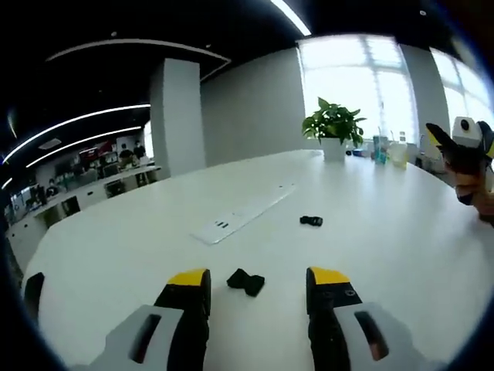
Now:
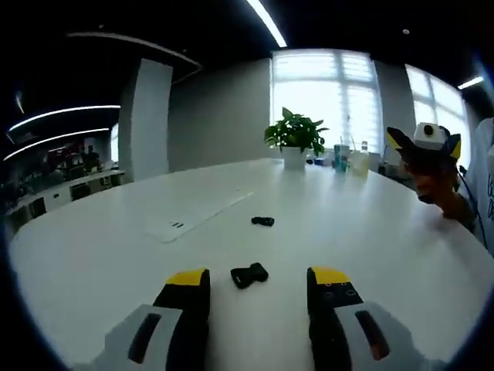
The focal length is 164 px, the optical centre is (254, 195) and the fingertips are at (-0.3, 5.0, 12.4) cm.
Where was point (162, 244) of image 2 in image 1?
[207, 246]
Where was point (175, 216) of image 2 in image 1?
[219, 215]
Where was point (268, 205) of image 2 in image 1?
[313, 202]
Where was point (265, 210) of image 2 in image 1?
[311, 208]
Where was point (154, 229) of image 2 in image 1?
[197, 230]
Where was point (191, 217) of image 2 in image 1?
[236, 216]
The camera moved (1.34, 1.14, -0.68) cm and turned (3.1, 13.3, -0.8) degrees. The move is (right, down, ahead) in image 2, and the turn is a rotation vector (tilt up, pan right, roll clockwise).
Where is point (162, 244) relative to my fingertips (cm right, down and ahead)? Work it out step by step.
Same point in image 1: (207, 246)
Lens distortion: too large to triangulate
Depth ≈ 17.3 cm
Right of the camera ≈ -11.3 cm
Down from the camera ≈ 6.1 cm
Offset = (right, down, depth) - fingertips = (-11.3, 6.1, 17.3) - (-0.3, 5.0, 12.4) = (-11.0, 1.1, 4.9) cm
Is that point where the fingertips would close? no
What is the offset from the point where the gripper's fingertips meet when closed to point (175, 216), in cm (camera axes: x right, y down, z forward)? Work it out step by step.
Same point in image 1: (219, 215)
Lens distortion: small
Corrected for the turn = (219, 215) rotated by (-3.1, -13.3, 0.8) degrees = (175, 225)
Shift in y = 225 - 216 = 9 px, too small to triangulate
Depth ≈ 25.6 cm
Right of the camera ≈ -13.5 cm
Down from the camera ≈ 3.7 cm
Offset = (right, down, depth) - fingertips = (-13.5, 3.7, 25.6) - (-0.3, 5.0, 12.4) = (-13.2, -1.3, 13.2) cm
Is that point where the fingertips would close? no
